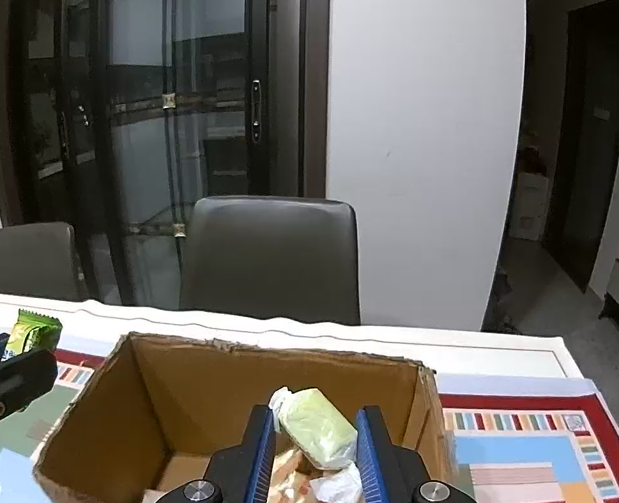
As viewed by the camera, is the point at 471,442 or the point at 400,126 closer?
the point at 471,442

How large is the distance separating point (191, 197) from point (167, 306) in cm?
54.3

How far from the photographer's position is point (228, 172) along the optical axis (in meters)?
1.40

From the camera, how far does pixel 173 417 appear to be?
0.31 m

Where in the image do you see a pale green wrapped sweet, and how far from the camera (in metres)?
[319, 427], 0.109 metres

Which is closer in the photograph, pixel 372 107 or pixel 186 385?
pixel 186 385

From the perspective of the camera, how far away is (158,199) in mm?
1485

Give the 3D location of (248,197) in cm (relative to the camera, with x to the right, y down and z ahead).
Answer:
(-13.3, -12.1, 85.8)

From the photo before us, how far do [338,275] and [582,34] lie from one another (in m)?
3.06

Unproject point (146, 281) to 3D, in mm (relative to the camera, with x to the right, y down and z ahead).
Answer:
(-731, 118, 1663)

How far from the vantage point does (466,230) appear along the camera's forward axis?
3.988 feet

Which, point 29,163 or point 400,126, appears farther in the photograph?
point 29,163

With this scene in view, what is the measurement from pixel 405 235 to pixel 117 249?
1175mm

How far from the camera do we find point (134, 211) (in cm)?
152.6

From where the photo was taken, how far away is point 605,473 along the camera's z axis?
0.29 metres

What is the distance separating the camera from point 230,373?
0.28 meters

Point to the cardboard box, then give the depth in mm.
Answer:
(156, 401), 307 mm

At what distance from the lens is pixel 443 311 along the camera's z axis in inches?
52.60

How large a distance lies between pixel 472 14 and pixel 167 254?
56.47 inches
